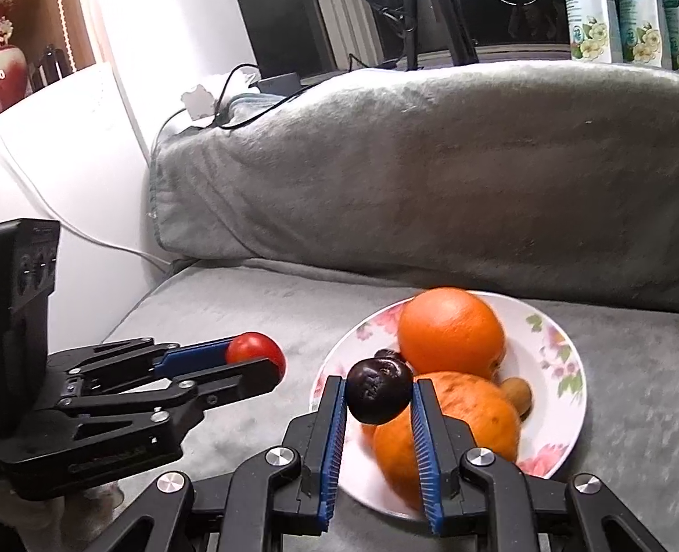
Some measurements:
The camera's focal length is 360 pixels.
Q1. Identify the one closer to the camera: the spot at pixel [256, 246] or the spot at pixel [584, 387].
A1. Looking at the spot at pixel [256, 246] and the spot at pixel [584, 387], the camera sits closer to the spot at pixel [584, 387].

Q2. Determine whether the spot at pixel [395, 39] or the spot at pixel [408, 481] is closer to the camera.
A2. In the comparison between the spot at pixel [395, 39] and the spot at pixel [408, 481], the closer to the camera is the spot at pixel [408, 481].

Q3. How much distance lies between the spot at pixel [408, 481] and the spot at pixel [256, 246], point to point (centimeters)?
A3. The spot at pixel [408, 481] and the spot at pixel [256, 246] are 39 centimetres apart.

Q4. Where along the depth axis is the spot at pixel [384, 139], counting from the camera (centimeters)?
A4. Relative to the camera, the spot at pixel [384, 139] sits at a depth of 27 centimetres.

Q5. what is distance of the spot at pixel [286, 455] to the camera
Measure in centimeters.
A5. The distance from the camera to the spot at pixel [286, 455] is 8 centimetres.

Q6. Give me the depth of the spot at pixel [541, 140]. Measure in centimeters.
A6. The distance between the lens and the spot at pixel [541, 140] is 21 centimetres.

